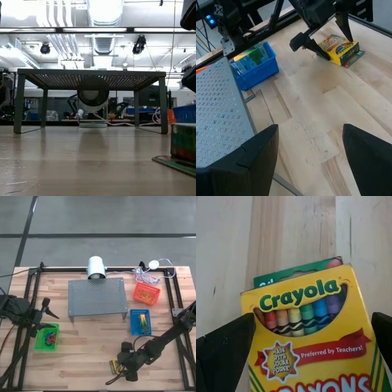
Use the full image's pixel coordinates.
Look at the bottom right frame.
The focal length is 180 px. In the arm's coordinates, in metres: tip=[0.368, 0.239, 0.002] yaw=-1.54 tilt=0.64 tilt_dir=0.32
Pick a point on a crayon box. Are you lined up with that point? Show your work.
Crayon box: at (310, 338)
Spot straight below the gripper: (317, 323)
Offset right in the image: about -0.003 m
Offset up in the image: about -0.010 m
Image right, in the arm's axes = (cos(yaw), sin(yaw)) = (cos(-1.54), sin(-1.54)) = (0.031, -1.000)
Image up, in the arm's axes = (-sin(yaw), cos(yaw)) = (1.000, 0.031)
Move = offset right * image right + offset up * image up = -0.003 * (0.031, -1.000) + (-0.010) * (1.000, 0.031) = (-0.010, 0.003) m
Goal = tip + move = (0.368, 0.239) + (-0.010, 0.003) = (0.358, 0.242) m
Distance to move = sqrt((-0.010)^2 + 0.003^2) = 0.010 m
Lined up (within 0.02 m)? 0.010 < 0.02, so yes
